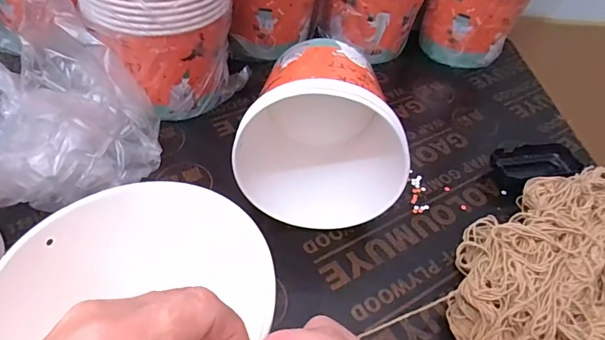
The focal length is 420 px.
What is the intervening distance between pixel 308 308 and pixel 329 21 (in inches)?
18.17

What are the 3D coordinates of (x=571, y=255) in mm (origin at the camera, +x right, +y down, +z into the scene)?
(255, 81, 400)

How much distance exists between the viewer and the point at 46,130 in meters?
0.403

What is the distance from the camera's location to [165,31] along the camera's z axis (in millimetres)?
446

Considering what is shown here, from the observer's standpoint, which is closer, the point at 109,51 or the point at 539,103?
the point at 109,51

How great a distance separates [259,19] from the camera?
61.9 cm

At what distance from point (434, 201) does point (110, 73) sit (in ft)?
1.270

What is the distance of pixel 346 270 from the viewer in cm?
42.4

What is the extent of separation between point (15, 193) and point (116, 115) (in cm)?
13.4

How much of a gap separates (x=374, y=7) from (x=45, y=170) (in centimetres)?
48.1

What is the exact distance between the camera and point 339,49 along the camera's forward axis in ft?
1.495

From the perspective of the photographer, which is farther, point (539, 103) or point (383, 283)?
point (539, 103)

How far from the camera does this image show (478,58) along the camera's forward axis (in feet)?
2.347

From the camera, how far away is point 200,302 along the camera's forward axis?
0.582 feet

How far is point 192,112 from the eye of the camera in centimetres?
55.8

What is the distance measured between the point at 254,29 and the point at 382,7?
0.629ft

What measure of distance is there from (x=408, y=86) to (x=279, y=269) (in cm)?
39.0

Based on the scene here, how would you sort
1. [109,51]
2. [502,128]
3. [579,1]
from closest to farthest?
[109,51] → [502,128] → [579,1]

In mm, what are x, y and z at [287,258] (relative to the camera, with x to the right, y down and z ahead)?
(-15, 88, 424)

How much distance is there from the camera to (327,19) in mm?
672

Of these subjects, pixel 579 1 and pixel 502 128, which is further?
pixel 579 1

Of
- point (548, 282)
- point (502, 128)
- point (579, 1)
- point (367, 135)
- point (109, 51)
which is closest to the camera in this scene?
point (548, 282)

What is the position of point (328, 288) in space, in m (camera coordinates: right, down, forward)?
(0.025, 0.114, 0.409)
